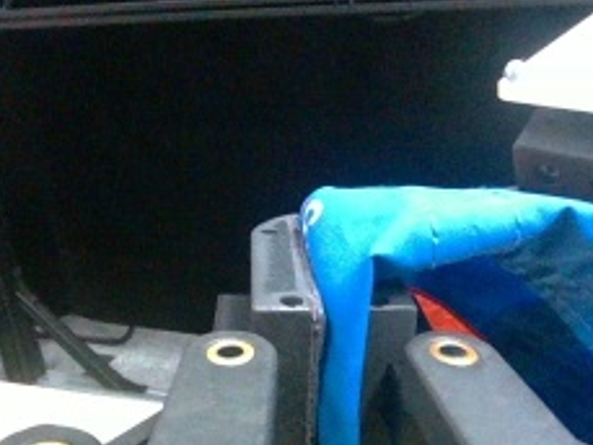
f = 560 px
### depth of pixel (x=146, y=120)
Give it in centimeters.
~146.4 cm.

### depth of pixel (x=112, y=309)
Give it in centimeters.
~173.6 cm.

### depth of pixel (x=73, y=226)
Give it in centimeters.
~164.1 cm.

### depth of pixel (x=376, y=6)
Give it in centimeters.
~92.4 cm.

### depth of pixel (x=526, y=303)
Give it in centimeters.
~12.1 cm.

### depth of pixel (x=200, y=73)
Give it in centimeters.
~138.7 cm.

